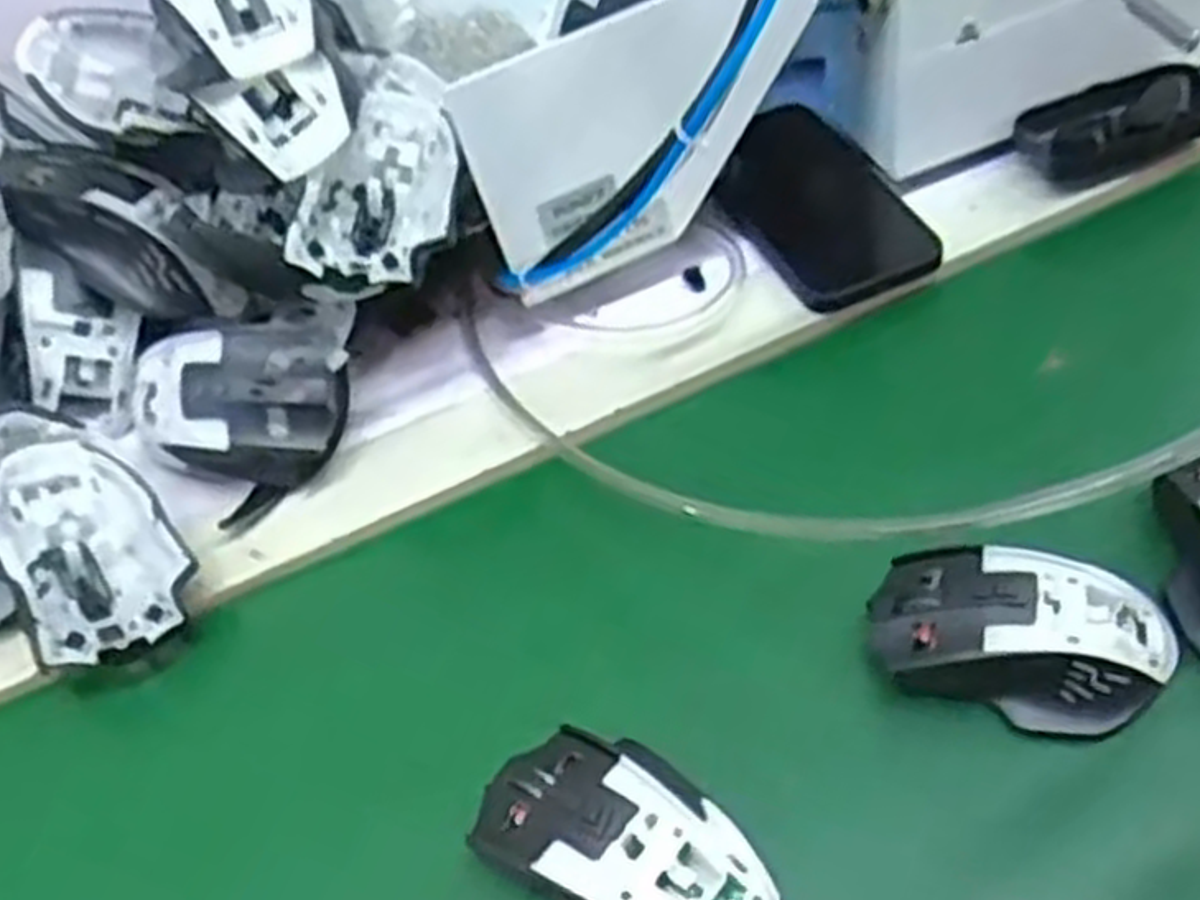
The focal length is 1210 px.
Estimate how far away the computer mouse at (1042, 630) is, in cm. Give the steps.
Opposite edges: (877, 586), (1165, 686)
Real size ≈ 12.0 cm
Apparent size = √((1165 - 877)² + (686 - 586)²) = 305 px
Depth = focal length × real size / apparent size = 1210 × 12.0 / 305 = 47.6 cm
